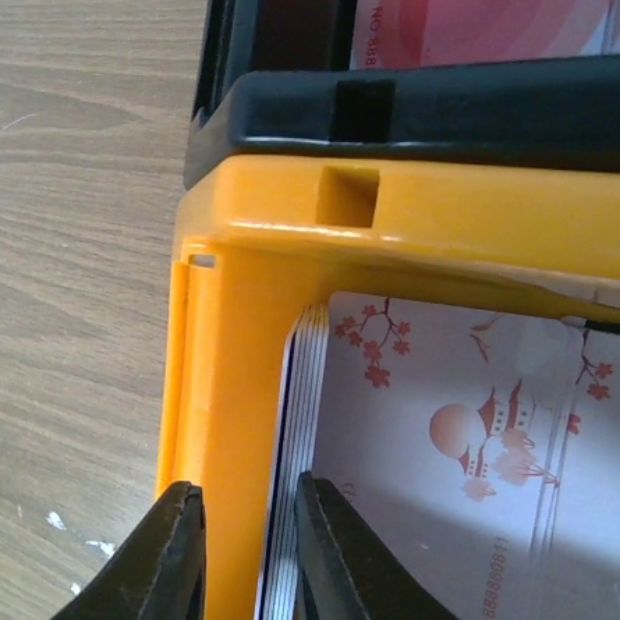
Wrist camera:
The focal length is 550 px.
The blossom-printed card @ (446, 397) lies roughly 4.8 cm from the fingertips.
